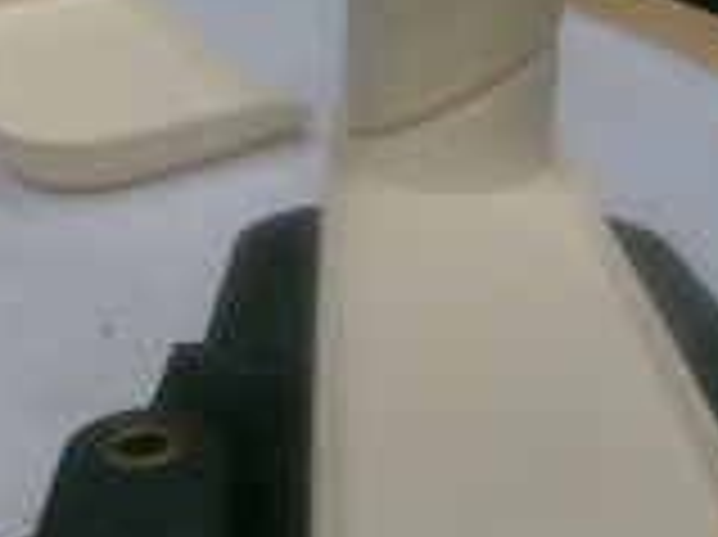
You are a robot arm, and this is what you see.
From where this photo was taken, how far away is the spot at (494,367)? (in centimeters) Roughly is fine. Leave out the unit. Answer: 8
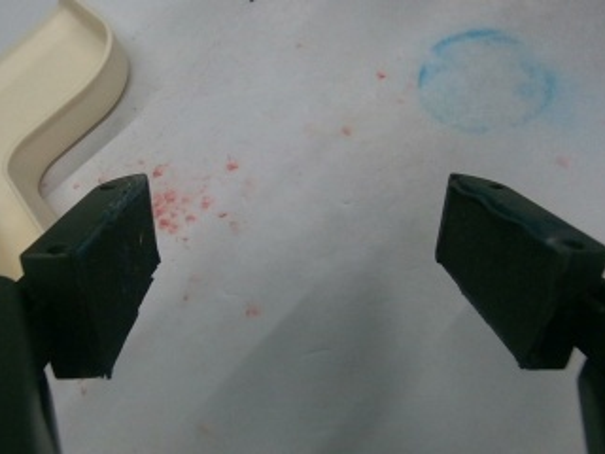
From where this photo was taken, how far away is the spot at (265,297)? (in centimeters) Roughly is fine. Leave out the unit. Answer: 13
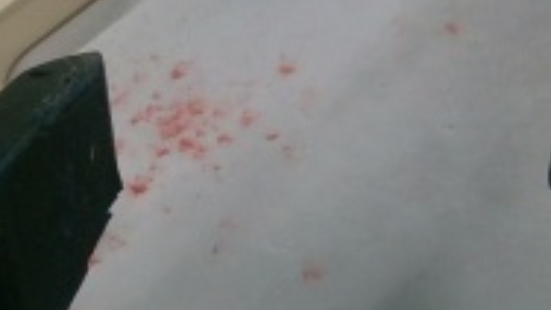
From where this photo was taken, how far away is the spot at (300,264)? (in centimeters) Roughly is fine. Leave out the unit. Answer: 15
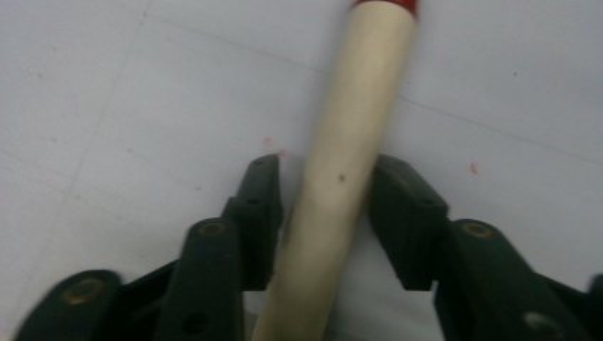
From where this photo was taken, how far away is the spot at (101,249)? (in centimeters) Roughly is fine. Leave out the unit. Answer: 11
